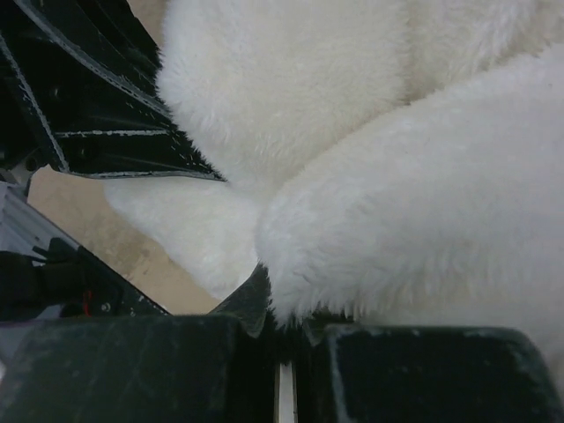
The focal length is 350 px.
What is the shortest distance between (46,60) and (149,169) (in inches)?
2.20

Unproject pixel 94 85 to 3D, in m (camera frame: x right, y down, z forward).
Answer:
(-0.081, -0.055, 0.143)

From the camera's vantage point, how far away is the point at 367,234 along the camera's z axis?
0.08m

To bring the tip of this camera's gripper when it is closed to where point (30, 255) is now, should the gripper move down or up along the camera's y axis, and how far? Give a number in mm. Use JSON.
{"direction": "down", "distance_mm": 54}

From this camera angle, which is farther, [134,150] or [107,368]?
[134,150]

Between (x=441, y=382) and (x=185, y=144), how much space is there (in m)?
0.14

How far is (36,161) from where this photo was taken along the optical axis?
151mm

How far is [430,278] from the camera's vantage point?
7.7 centimetres

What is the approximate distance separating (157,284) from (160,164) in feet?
1.19

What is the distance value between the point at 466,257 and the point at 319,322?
0.04m

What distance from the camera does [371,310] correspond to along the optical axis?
0.262 ft

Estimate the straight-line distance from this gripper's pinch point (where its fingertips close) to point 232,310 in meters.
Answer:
0.07

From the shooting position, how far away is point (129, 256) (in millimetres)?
512

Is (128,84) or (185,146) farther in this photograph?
(185,146)

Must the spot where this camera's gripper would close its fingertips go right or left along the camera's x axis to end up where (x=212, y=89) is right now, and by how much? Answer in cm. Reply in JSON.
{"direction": "left", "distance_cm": 2.4}

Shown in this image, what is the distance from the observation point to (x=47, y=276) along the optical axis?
0.49 metres

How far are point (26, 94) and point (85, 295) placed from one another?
1.636 ft

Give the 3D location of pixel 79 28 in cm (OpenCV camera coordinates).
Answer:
(-7.4, -6.6, 12.0)

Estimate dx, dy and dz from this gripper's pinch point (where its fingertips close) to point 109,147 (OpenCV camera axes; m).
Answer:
(-0.083, -0.051, 0.013)

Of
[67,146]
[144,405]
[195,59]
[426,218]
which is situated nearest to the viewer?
[144,405]

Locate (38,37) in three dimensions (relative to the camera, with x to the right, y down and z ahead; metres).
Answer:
(-0.091, -0.065, 0.125)

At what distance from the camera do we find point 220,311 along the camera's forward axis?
8.3 cm

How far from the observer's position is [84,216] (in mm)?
571

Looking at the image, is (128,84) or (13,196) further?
(13,196)

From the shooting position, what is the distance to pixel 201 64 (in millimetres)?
116

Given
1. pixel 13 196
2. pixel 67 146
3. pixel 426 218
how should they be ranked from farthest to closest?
pixel 13 196, pixel 67 146, pixel 426 218
